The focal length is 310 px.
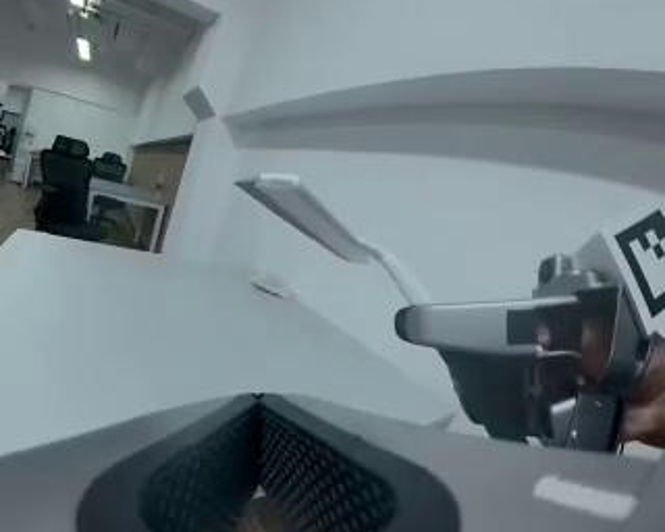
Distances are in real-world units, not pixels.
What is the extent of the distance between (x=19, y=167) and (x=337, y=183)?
591.8 cm

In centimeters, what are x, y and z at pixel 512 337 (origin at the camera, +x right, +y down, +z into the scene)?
(10.0, 4.0, 16.9)

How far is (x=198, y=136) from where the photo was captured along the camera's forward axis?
1.885 metres

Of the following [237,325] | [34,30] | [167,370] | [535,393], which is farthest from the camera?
[34,30]

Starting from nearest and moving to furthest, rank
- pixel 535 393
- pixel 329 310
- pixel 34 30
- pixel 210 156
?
pixel 535 393
pixel 329 310
pixel 210 156
pixel 34 30

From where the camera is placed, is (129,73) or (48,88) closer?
(48,88)

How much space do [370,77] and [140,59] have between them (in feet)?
17.788

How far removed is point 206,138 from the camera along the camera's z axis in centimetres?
174.6

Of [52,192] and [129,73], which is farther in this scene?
[129,73]

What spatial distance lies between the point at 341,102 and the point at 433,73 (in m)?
0.436

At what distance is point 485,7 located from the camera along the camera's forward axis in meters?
0.623

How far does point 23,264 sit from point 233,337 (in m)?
0.572

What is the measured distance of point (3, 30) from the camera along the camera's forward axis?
251.8cm

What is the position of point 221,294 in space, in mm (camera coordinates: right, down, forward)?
(-344, 92, 935)

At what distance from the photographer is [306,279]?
121.0 centimetres

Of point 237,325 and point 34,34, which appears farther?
point 34,34

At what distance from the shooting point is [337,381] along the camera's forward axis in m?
0.672

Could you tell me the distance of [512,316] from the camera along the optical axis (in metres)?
0.173

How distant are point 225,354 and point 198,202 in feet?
4.636

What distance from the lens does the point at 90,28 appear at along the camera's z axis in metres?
2.888

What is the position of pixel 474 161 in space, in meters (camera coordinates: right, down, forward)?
(0.389, -0.273, 0.812)

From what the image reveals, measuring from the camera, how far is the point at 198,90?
1.596m

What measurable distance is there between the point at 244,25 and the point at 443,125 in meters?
1.591
